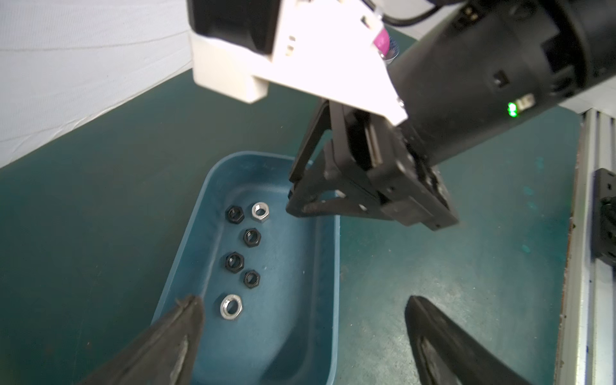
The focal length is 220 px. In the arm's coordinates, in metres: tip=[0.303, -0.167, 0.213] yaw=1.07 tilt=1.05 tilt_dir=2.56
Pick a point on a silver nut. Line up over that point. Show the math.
Silver nut: at (232, 308)
Going straight down, the gripper lands at: (282, 326)
Gap right in the picture ~ -0.060 m
Gap up in the picture ~ 0.017 m
Picture right, in the arm's axes = (cos(yaw), sin(yaw)) = (cos(1.07), sin(1.07)) = (0.480, 0.877)
Picture up, in the arm's axes = (-sin(yaw), cos(yaw)) = (-0.877, 0.480)
Move = gap right * picture right + gap up * picture up = -0.060 * (0.480, 0.877) + 0.017 * (-0.877, 0.480) = (-0.044, -0.044) m
New position = tip + move = (0.303, -0.167) + (-0.044, -0.044) = (0.259, -0.211) m
Distance to move = sqrt((-0.044)**2 + (-0.044)**2) = 0.062 m
Already lined up (within 0.02 m)? 0.062 >= 0.02, so no
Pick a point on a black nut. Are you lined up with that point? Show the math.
Black nut: at (234, 261)
Going straight down, the gripper lands at: (282, 326)
Gap right in the picture ~ -0.065 m
Gap up in the picture ~ 0.067 m
Picture right, in the arm's axes = (cos(yaw), sin(yaw)) = (cos(1.07), sin(1.07)) = (0.480, 0.877)
Picture up, in the arm's axes = (-sin(yaw), cos(yaw)) = (-0.877, 0.480)
Move = gap right * picture right + gap up * picture up = -0.065 * (0.480, 0.877) + 0.067 * (-0.877, 0.480) = (-0.090, -0.025) m
New position = tip + move = (0.303, -0.167) + (-0.090, -0.025) = (0.213, -0.192) m
Distance to move = sqrt((-0.090)**2 + (-0.025)**2) = 0.093 m
Lined up (within 0.02 m)? 0.093 >= 0.02, so no
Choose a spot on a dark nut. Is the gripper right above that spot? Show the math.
Dark nut: at (251, 277)
Going straight down, the gripper lands at: (282, 326)
Gap right in the picture ~ -0.042 m
Gap up in the picture ~ 0.050 m
Picture right, in the arm's axes = (cos(yaw), sin(yaw)) = (cos(1.07), sin(1.07)) = (0.480, 0.877)
Picture up, in the arm's axes = (-sin(yaw), cos(yaw)) = (-0.877, 0.480)
Move = gap right * picture right + gap up * picture up = -0.042 * (0.480, 0.877) + 0.050 * (-0.877, 0.480) = (-0.064, -0.013) m
New position = tip + move = (0.303, -0.167) + (-0.064, -0.013) = (0.239, -0.180) m
Distance to move = sqrt((-0.064)**2 + (-0.013)**2) = 0.065 m
Lined up (within 0.02 m)? 0.065 >= 0.02, so no
